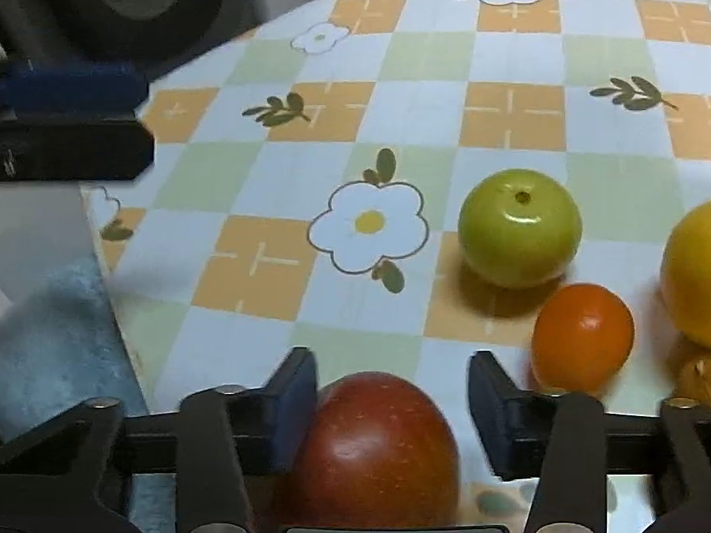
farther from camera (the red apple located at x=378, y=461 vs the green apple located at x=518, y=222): green apple
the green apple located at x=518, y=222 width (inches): 1.9
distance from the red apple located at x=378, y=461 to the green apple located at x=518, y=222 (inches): 4.5
